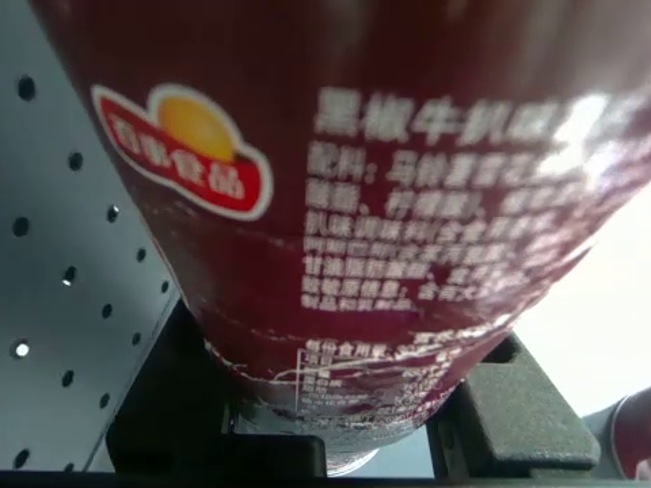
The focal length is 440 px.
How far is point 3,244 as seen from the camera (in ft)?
0.337

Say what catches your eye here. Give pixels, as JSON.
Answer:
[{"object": "held can", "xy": [399, 204]}]

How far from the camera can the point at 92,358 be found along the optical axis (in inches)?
5.55

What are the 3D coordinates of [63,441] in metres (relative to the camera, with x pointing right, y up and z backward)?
(-0.085, -0.064, -0.135)

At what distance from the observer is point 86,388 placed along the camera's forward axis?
0.141m

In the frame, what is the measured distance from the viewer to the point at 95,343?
5.57 inches

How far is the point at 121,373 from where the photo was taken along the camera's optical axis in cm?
15.8

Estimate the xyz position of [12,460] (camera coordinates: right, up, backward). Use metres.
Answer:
(-0.088, -0.061, -0.116)

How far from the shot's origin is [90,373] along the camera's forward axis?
14.2 centimetres

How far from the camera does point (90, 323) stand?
0.451 ft

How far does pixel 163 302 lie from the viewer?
0.179m
